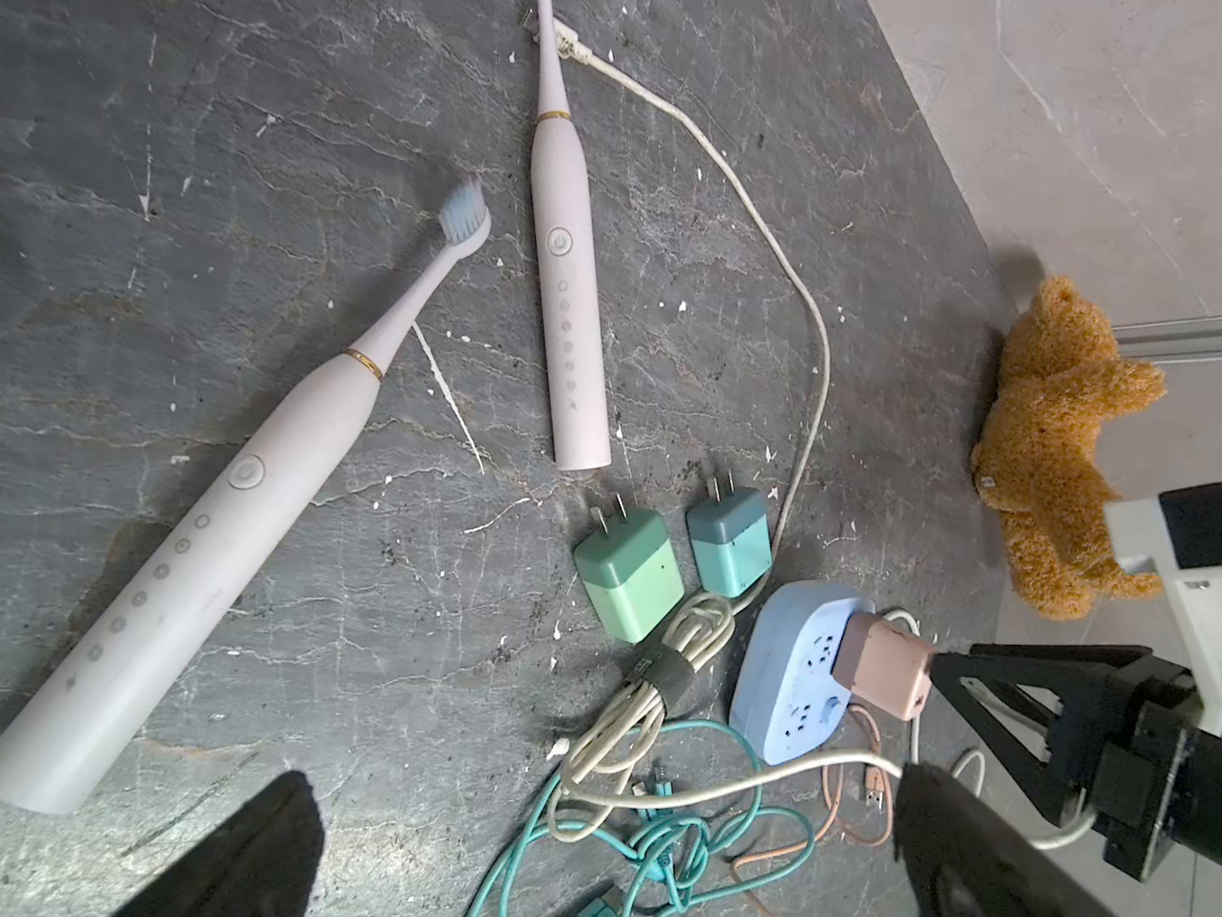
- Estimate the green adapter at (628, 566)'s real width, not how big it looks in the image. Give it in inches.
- The green adapter at (628, 566) measures 1.7 in across.
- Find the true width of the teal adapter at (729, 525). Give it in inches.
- The width of the teal adapter at (729, 525) is 1.7 in.
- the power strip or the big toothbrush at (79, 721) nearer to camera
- Between the power strip and the big toothbrush at (79, 721), the one more in the foreground is the big toothbrush.
